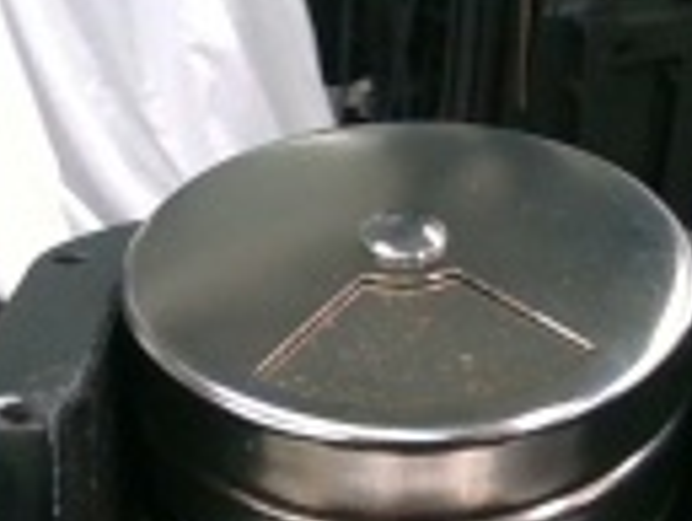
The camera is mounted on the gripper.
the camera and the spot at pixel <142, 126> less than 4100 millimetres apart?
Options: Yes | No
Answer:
Yes
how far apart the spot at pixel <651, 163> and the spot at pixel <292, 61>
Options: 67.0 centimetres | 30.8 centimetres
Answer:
67.0 centimetres
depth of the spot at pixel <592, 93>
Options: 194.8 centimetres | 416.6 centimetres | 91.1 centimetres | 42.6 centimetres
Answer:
194.8 centimetres
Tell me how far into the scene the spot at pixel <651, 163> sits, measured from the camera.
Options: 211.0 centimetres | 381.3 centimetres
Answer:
211.0 centimetres
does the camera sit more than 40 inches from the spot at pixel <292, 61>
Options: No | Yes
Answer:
Yes
